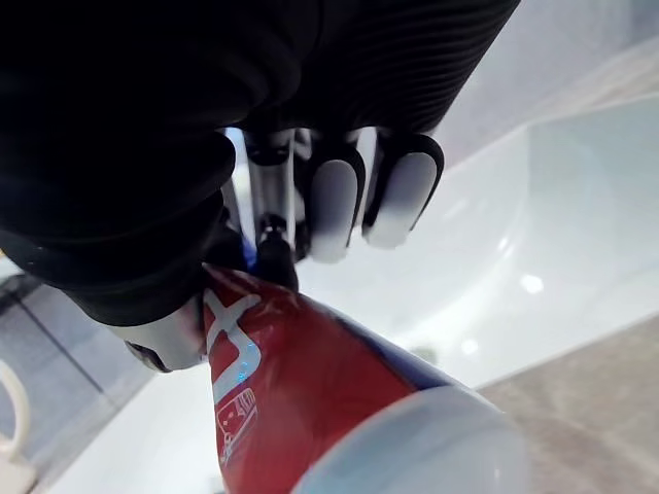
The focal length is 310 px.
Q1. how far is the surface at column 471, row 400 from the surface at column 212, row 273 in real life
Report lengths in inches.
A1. 2.9in

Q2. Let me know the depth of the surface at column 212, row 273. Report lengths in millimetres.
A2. 94mm

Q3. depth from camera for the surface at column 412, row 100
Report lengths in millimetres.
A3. 71mm

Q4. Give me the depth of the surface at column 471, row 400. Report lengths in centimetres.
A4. 6.2cm

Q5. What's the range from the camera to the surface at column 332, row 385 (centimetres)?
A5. 6.8cm

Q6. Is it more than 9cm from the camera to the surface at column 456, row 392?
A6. no

